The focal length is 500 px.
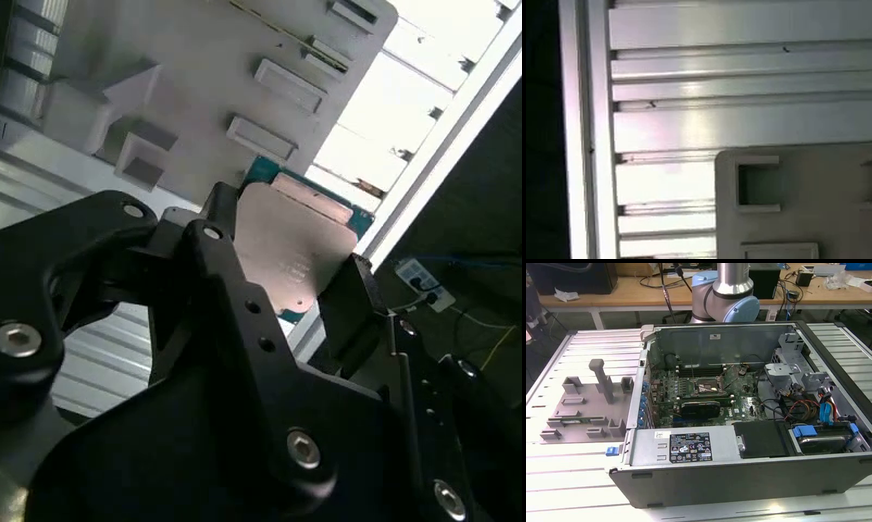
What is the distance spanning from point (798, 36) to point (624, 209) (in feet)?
0.61

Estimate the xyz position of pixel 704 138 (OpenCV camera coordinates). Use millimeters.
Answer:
(4, 8, 385)

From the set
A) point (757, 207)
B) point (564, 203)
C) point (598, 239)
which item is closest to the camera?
point (757, 207)

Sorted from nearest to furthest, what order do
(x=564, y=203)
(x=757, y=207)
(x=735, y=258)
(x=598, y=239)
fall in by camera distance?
(x=757, y=207) → (x=735, y=258) → (x=598, y=239) → (x=564, y=203)

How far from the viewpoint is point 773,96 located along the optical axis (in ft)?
1.27

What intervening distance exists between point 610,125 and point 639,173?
0.142 feet

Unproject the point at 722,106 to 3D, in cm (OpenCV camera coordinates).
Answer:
(1.9, -1.7, 39.0)

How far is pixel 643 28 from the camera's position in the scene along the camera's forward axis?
40.3 cm

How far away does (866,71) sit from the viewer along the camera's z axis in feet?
1.24

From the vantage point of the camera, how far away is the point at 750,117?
0.38 meters

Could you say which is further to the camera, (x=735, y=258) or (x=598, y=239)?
(x=598, y=239)

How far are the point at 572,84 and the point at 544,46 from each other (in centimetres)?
91.1

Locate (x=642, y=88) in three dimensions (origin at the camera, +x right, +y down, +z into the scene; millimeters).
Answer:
(-41, -30, 396)

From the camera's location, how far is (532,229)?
1.21 m

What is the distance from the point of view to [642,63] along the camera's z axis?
1.310ft

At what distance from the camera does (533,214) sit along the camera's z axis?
120.8cm

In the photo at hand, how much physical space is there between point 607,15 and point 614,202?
143 millimetres

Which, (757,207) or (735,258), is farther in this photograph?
(735,258)

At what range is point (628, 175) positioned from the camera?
1.277 feet

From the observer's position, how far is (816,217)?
360mm

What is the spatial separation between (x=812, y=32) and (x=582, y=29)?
17.6cm

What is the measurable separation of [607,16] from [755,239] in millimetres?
205

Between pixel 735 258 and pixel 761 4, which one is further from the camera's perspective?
pixel 761 4
